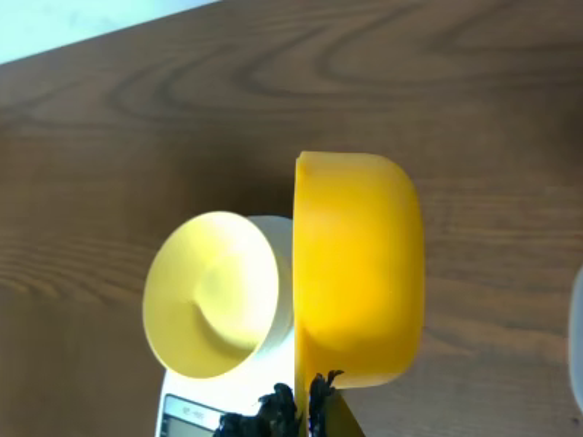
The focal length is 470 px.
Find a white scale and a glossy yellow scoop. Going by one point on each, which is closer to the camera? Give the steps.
White scale: pixel (196, 401), depth ≈ 39.1 cm
Glossy yellow scoop: pixel (357, 211), depth ≈ 10.4 cm
Compare the depths: 10.4 < 39.1
Closer: glossy yellow scoop
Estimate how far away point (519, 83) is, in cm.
34.5
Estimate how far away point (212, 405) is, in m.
0.381
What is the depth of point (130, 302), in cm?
48.3
